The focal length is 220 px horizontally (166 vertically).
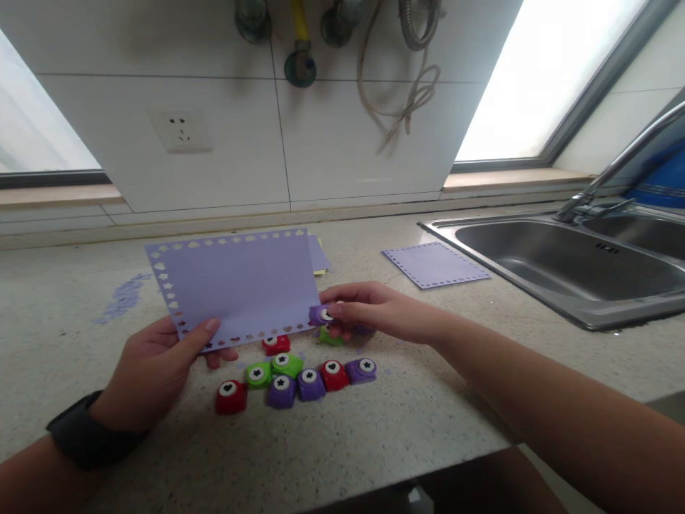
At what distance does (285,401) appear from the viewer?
0.22m

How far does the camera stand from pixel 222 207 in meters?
0.51

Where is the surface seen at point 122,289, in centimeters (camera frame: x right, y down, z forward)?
(-38.9, 7.7, 35.5)

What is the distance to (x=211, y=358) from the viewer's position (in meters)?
0.23

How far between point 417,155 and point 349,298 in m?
0.52

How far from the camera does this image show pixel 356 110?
449mm

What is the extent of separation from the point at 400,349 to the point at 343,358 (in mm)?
75

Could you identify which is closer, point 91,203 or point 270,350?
point 270,350

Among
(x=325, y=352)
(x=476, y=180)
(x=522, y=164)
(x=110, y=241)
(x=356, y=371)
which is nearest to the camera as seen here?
(x=356, y=371)

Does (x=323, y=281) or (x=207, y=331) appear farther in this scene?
(x=323, y=281)

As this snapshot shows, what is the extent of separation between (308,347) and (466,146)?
3.656ft

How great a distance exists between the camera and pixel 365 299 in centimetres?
24.7

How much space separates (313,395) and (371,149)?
598 mm

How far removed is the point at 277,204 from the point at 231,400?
50.2cm

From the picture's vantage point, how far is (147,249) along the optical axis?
17.8cm

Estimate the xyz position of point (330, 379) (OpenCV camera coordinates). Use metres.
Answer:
(-0.014, 0.171, 0.239)

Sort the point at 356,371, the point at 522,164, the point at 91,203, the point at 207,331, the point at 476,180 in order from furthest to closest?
1. the point at 522,164
2. the point at 476,180
3. the point at 91,203
4. the point at 356,371
5. the point at 207,331

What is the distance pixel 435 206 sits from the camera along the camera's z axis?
0.71m

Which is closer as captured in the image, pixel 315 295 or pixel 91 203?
pixel 315 295

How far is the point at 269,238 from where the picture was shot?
0.724 ft

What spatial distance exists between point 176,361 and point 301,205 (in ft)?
1.62

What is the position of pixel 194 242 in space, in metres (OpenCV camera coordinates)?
(-0.138, -0.018, 0.194)

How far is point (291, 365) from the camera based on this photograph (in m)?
0.25
